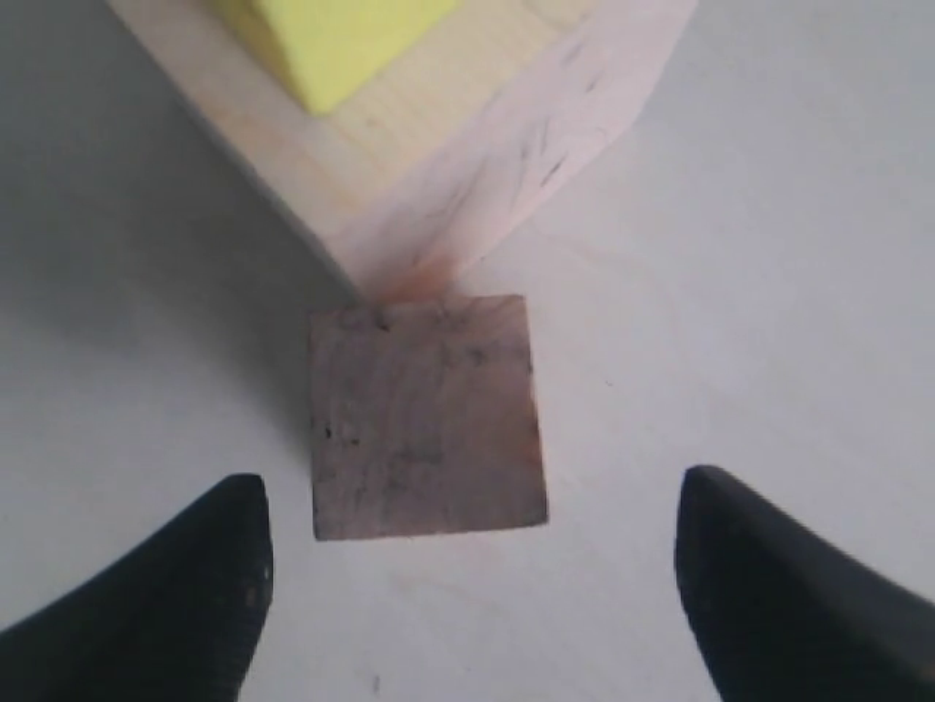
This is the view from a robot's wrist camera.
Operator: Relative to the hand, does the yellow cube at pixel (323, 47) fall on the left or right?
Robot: Left
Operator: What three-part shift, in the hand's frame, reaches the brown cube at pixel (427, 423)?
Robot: Left: 0.008 m, up: 0.016 m and forward: 0.005 m
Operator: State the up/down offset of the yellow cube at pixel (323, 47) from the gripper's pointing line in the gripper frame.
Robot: Up: 0.074 m
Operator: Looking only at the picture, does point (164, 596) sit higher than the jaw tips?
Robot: No
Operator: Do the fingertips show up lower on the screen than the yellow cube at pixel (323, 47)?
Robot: Yes
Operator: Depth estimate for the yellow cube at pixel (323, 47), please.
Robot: 0.076 m
